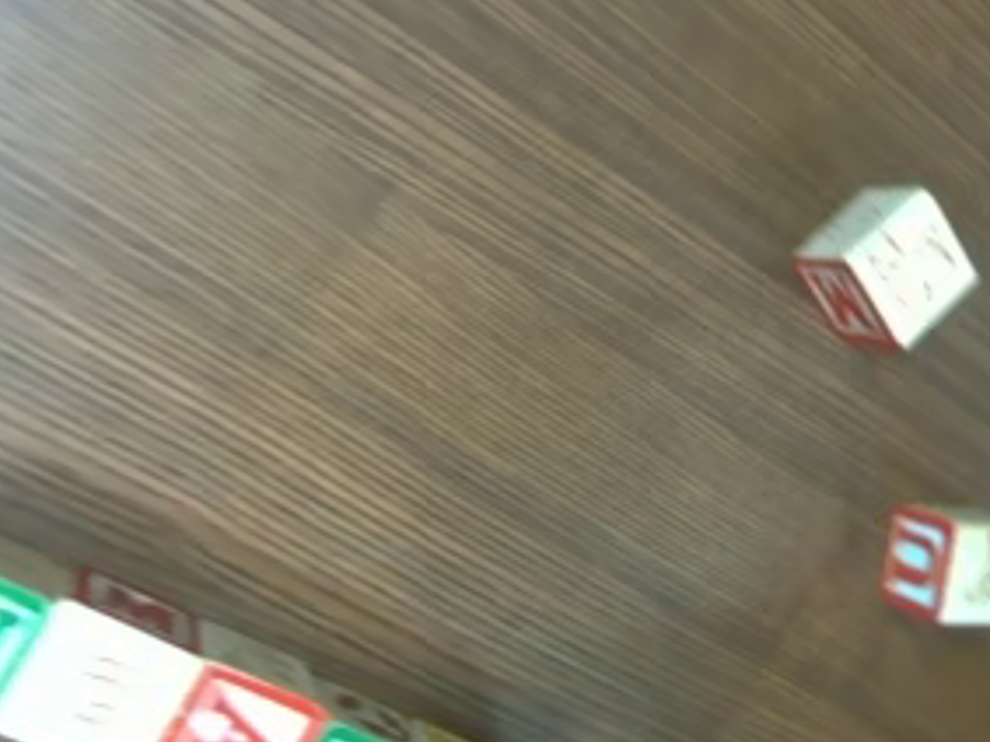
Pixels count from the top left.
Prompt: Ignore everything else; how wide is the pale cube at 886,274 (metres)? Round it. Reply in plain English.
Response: Best guess: 0.04 meters.

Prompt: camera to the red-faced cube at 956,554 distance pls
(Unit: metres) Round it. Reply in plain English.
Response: Estimated at 0.32 meters.

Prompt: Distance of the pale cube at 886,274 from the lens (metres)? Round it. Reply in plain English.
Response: 0.29 meters from the camera.

